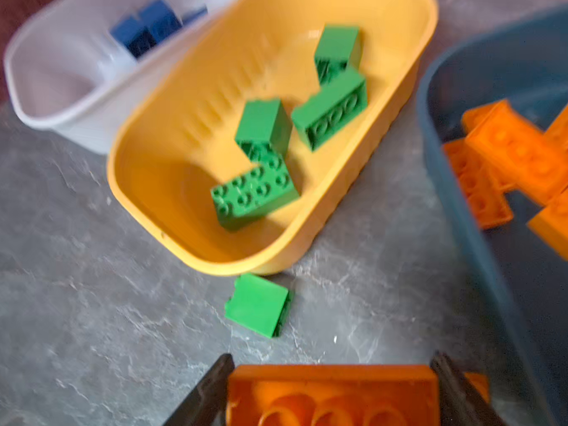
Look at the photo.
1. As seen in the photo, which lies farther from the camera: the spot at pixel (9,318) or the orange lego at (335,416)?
The farther one is the spot at pixel (9,318).
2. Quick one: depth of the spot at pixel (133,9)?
Depth: 358 mm.
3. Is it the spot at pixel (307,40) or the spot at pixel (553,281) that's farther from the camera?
The spot at pixel (307,40), by depth.
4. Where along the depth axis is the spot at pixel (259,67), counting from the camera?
Estimated at 281 mm.
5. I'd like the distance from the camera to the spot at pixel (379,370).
The depth is 81 mm.
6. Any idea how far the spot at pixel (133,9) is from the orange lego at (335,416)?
approx 433 mm
